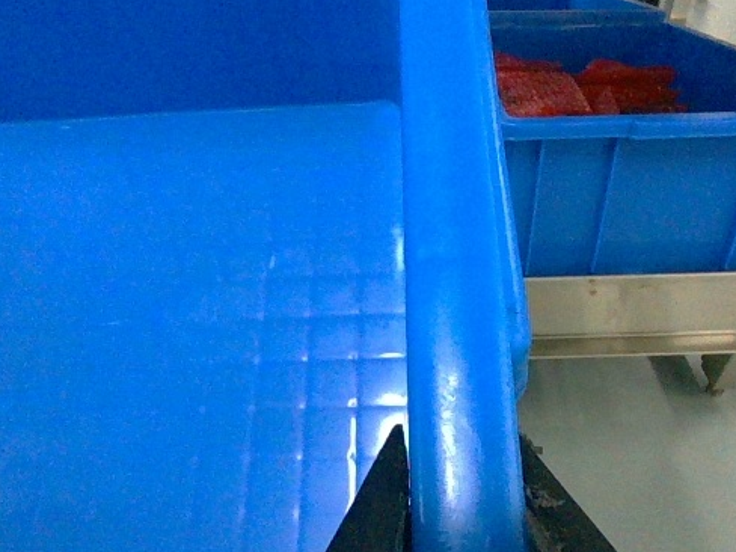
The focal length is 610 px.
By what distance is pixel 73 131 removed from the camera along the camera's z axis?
328 mm

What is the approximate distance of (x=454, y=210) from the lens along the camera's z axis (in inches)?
3.80

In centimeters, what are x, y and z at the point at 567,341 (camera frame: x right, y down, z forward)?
(21.3, 7.0, 63.5)

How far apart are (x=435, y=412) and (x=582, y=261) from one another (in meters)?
0.573

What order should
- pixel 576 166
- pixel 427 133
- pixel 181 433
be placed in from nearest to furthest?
pixel 427 133
pixel 181 433
pixel 576 166

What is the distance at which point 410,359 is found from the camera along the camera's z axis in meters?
0.092

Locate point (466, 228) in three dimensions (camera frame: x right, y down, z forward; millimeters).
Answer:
(16, -7, 95)

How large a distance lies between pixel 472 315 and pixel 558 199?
52.1cm

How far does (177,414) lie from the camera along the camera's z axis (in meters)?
0.250

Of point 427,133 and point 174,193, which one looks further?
point 174,193

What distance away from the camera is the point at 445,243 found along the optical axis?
3.77 inches

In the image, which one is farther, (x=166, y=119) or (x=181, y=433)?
(x=166, y=119)

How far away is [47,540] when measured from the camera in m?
0.233

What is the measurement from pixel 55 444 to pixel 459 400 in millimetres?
224

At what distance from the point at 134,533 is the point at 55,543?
3.2 centimetres

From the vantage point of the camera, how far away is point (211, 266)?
280mm

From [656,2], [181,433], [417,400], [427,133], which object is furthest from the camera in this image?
[656,2]

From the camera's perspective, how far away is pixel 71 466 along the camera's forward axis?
245 millimetres

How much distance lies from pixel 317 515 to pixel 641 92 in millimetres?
849

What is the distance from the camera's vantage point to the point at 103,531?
231 mm

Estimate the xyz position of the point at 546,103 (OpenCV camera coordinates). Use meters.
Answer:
(0.247, -0.238, 0.832)

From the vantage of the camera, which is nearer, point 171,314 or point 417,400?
point 417,400

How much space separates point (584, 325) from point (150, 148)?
1.582ft
